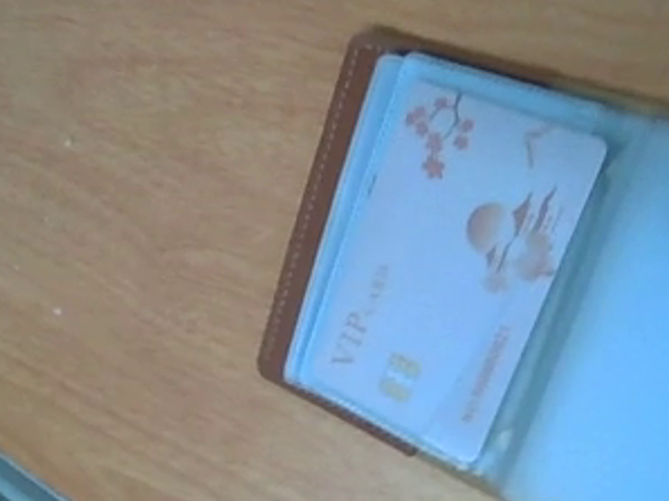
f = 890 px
Question: How wide must the gripper open to fit around the pale credit card? Tell me briefly.
Answer: About 5.5 cm, judging by the image.

Question: What would a ruler say the pale credit card is, lengthwise? Tell me briefly.
Answer: It comes to about 8.7 cm.

Question: Report the depth value at the pale credit card. Tell me briefly.
Answer: The pale credit card sits about 22.0 cm away.

